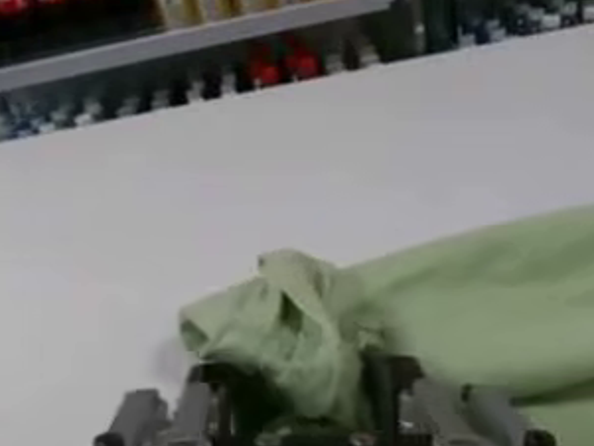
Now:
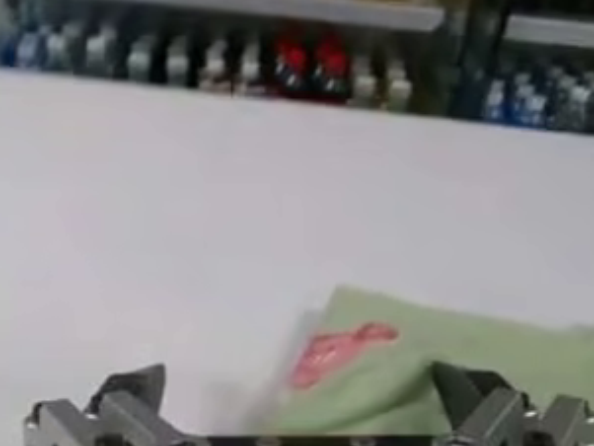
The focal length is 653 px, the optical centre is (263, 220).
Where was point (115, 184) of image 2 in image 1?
[83, 210]
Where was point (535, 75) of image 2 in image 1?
[504, 18]
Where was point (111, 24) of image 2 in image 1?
[94, 99]
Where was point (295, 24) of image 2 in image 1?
[260, 44]
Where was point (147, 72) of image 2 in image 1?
hidden
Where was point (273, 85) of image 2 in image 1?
hidden
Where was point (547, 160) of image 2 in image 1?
[480, 74]
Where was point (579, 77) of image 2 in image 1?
[547, 6]
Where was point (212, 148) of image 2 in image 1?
[166, 157]
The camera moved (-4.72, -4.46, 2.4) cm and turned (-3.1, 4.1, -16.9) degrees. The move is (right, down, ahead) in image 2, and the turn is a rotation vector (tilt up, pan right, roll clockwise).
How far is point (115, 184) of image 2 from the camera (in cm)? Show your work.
Match in image 1: (83, 210)
Lens distortion: small
With the camera's turn undone = (83, 210) rotated by (3.1, -4.1, 16.9) degrees = (48, 114)
Shift in y = 114 - 184 = -70 px
Pixels from centre = 114 - 220 = -106 px
Depth = (focal length · move down - pixels from centre · move ahead) / shift = (653 · (-4.46) - (-106) · 2.4) / (-70) = (-2912.38 - (-254.4)) / (-70) = -2657.98 / (-70) = 38.0 cm
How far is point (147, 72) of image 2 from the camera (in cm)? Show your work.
Match in image 1: hidden, so can't triangulate
Depth by eye ≈ 127.0 cm
